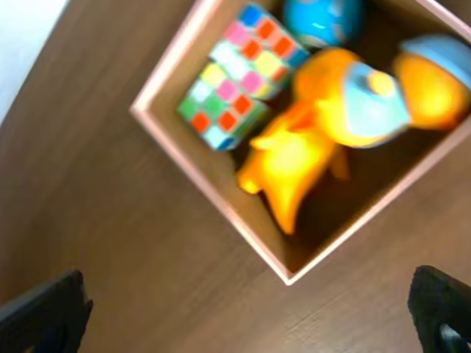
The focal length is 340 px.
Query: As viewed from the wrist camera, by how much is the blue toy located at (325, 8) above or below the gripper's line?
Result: 6.7 cm up.
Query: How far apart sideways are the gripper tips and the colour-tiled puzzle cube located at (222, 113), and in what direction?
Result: 2.5 cm to the left.
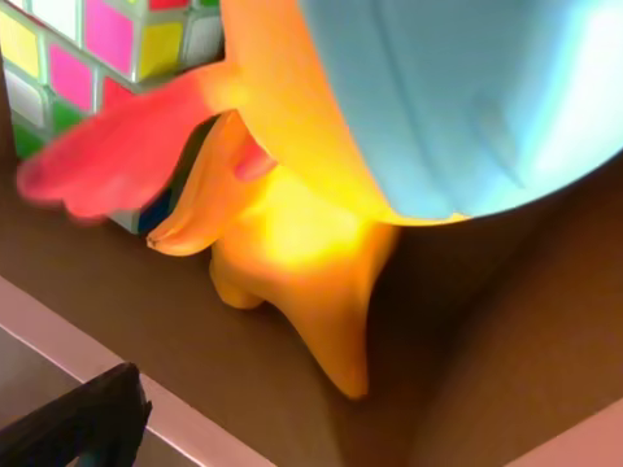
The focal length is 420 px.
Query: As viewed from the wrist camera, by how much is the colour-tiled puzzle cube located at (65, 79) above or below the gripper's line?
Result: 5.9 cm up.
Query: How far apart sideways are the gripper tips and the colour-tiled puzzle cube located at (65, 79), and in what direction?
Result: 8.5 cm to the left.
